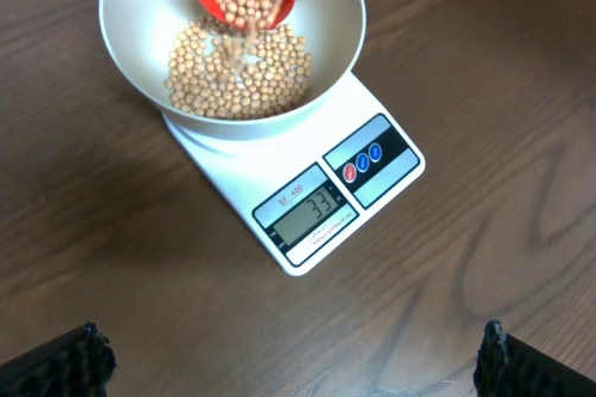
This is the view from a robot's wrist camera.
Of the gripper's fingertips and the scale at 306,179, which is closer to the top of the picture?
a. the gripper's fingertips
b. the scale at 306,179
b. the scale at 306,179
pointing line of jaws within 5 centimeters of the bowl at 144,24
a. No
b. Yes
a. No
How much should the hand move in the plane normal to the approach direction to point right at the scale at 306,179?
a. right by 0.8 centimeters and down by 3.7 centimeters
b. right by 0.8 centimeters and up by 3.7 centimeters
a. right by 0.8 centimeters and down by 3.7 centimeters
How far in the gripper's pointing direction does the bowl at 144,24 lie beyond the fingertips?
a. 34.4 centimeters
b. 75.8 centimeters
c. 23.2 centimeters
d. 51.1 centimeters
c. 23.2 centimeters
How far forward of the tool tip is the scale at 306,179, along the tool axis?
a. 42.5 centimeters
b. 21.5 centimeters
b. 21.5 centimeters
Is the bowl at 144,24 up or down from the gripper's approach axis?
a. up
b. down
a. up
